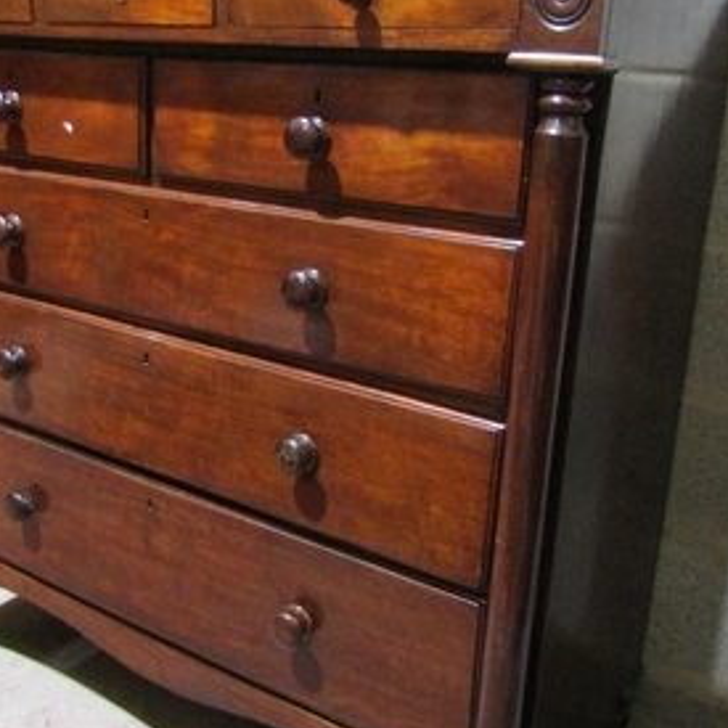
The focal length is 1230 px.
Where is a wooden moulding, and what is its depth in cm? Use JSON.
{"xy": [215, 684], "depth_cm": 166.1}
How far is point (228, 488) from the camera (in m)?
1.590
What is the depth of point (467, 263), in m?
1.347
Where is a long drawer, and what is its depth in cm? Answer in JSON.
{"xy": [231, 271], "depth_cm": 152.4}
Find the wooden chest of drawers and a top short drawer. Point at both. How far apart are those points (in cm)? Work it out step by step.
Wooden chest of drawers: pixel (311, 324), depth ~ 147.0 cm
Top short drawer: pixel (348, 133), depth ~ 140.0 cm
Difference in the image plane ~ 22.2 cm
Depth difference = 147.0 - 140.0 = 7.0 cm
Total distance = sqrt(difference in the image plane**2 + depth difference**2) = sqrt(22.2**2 + 7.0**2) = 23.3 cm
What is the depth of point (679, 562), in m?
1.858
